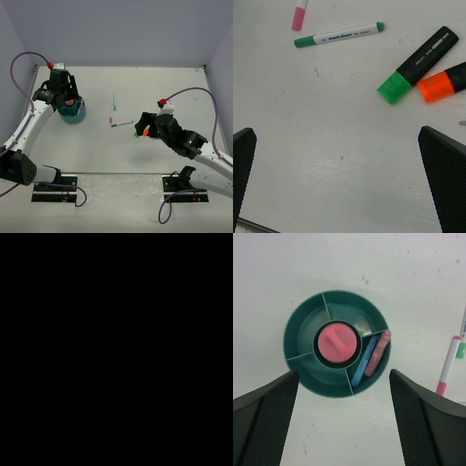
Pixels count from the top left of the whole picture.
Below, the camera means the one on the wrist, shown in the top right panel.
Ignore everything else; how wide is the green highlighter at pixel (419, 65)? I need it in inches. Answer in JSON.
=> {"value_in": 1.0}
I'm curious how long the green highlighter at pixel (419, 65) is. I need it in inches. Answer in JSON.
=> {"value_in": 4.1}
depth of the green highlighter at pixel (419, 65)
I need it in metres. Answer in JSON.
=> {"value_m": 0.309}
